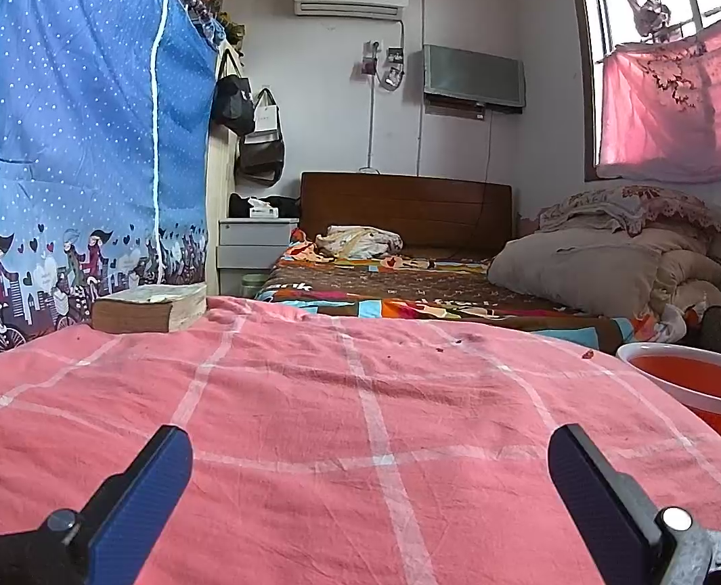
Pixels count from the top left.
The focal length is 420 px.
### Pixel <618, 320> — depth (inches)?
approx. 32.0 inches

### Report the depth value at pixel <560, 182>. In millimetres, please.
approx. 2136 millimetres

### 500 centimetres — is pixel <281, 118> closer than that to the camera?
yep

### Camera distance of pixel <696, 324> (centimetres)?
approx. 79.6 centimetres

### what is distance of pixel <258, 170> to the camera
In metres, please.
approx. 2.555 metres

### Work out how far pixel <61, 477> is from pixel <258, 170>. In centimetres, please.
approx. 263.4 centimetres

